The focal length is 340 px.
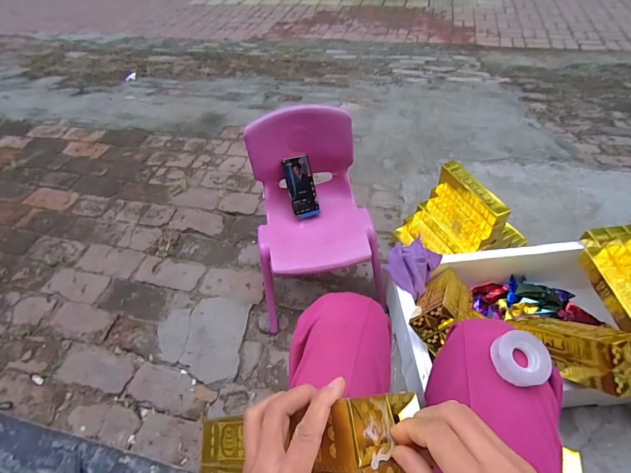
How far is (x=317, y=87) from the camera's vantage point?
1.958 metres

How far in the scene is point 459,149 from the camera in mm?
1368

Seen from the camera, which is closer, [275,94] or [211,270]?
[211,270]

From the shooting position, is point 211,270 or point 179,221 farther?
point 179,221

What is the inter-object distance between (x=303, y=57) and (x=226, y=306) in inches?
82.57

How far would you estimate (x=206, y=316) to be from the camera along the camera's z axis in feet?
3.370

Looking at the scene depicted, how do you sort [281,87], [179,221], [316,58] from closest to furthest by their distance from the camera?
[179,221], [281,87], [316,58]

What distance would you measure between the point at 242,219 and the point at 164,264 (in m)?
0.313

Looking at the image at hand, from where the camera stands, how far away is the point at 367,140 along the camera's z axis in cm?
146.2

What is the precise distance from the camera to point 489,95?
176.2 centimetres

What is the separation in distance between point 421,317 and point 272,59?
2.321 meters

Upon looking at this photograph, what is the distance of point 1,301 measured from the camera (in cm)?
112.7

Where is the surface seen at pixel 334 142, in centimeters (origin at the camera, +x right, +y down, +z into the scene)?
(5.0, -24.4, 87.8)

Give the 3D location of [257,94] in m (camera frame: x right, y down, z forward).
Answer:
(-0.324, -0.791, 1.877)

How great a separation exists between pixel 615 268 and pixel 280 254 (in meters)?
0.710

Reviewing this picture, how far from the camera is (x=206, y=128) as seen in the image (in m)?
1.626

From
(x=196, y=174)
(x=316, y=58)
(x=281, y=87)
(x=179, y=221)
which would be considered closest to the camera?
(x=179, y=221)

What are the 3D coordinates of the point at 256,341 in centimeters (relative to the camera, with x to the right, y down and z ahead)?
(-17.1, 30.4, 97.2)

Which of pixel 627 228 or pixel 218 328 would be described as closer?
pixel 627 228

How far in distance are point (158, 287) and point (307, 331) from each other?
81.3cm

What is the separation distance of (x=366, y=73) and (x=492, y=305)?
5.758 ft

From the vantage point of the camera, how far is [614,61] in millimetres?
2024

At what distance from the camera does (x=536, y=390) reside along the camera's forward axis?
1.275 ft
